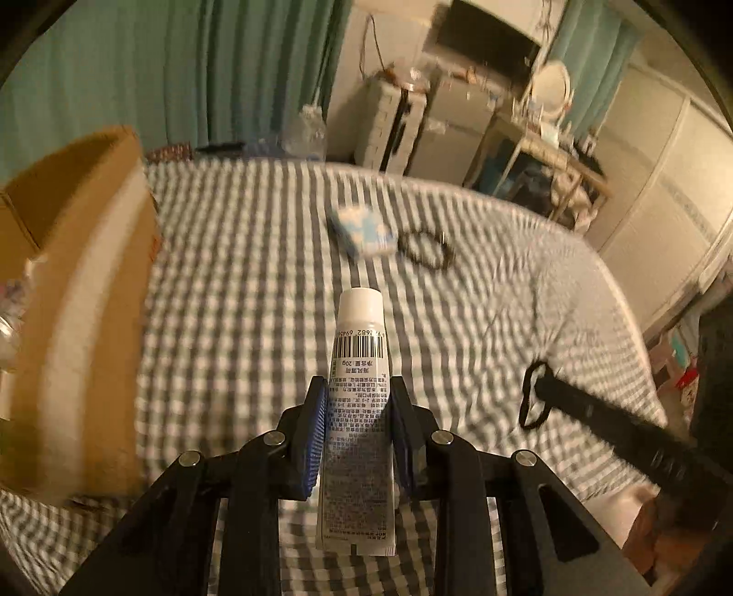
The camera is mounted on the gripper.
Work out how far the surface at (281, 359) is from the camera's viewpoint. Somewhere near 0.226 metres.
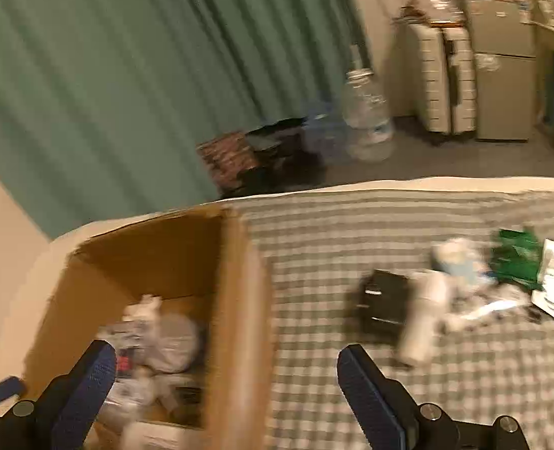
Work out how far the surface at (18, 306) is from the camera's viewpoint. Somewhere near 0.516 metres.
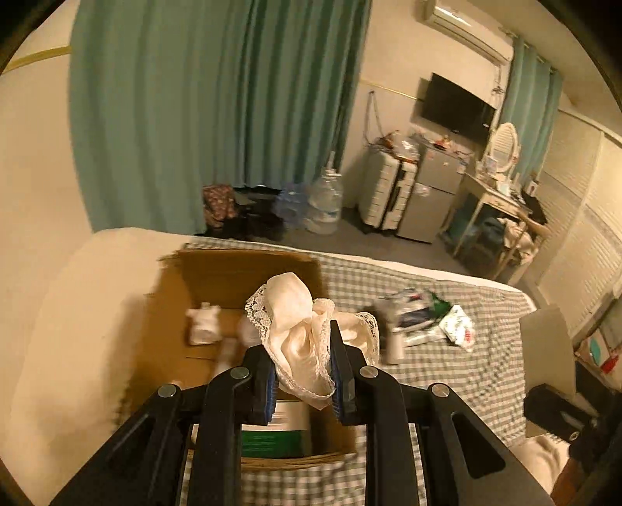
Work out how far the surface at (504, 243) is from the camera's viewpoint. Somewhere near 1.268 metres.
